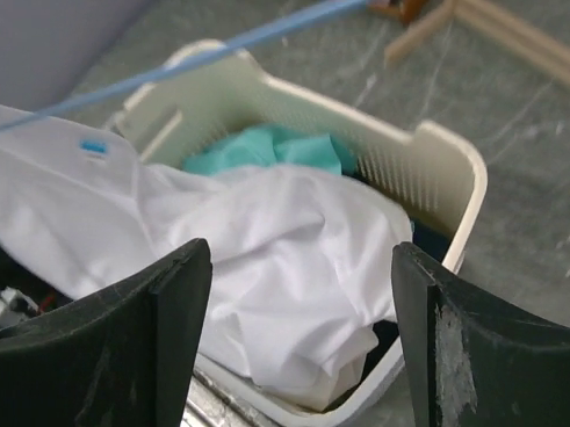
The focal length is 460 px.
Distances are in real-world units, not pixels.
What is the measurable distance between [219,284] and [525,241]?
0.348m

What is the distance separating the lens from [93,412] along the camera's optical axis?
80mm

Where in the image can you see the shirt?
(207, 231)

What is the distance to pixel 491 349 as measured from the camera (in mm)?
70

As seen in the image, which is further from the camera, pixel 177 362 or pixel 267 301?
pixel 267 301

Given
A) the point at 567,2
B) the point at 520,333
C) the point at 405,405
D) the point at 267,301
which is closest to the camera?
the point at 520,333

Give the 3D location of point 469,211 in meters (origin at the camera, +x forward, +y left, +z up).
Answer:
(0.339, -0.141, 0.001)

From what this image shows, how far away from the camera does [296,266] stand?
1.242 ft

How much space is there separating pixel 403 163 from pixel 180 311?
36.9 centimetres

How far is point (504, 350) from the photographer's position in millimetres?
66

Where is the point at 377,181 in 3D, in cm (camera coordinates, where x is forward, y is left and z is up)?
(53.4, -11.0, 3.8)

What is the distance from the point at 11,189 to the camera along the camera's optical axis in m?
0.361

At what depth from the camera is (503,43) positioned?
2.015 ft

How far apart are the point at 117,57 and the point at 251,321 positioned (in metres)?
0.694

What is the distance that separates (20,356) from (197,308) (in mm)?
78

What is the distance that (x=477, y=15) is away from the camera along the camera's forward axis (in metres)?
0.629

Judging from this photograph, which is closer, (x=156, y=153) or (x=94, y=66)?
(x=156, y=153)

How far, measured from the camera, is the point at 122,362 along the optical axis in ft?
0.294
